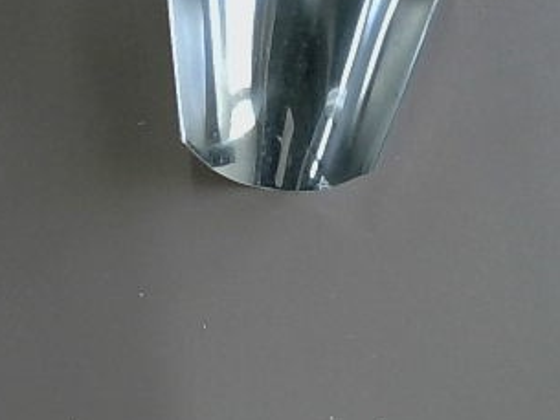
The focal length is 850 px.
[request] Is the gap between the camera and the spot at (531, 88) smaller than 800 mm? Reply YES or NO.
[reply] YES
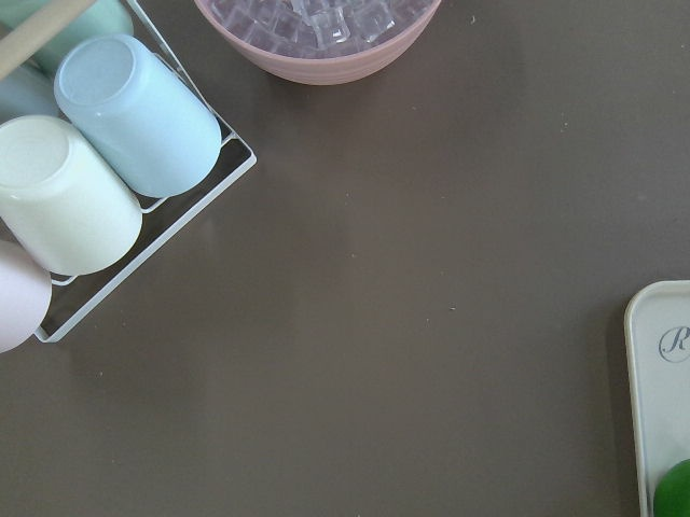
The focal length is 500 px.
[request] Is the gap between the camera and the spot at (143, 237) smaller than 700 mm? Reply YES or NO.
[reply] YES
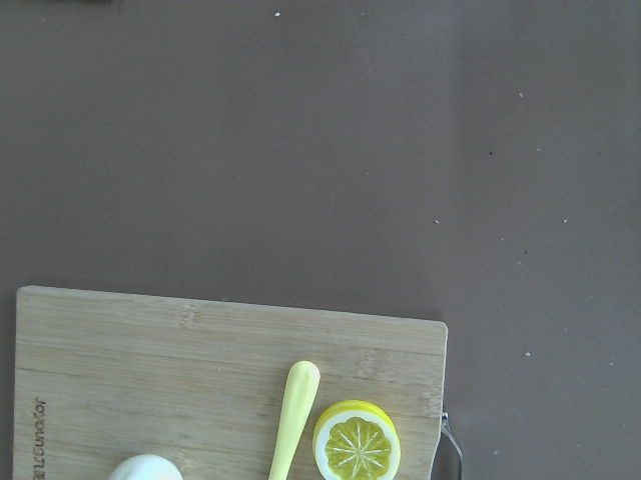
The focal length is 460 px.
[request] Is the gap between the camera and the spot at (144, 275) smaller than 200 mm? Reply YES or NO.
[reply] NO
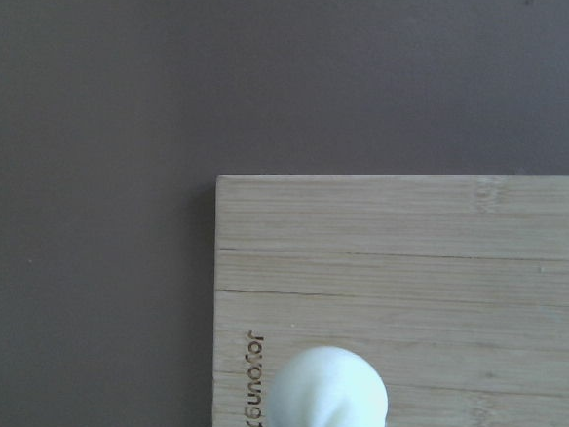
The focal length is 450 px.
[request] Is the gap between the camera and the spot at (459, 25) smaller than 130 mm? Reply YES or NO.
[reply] NO
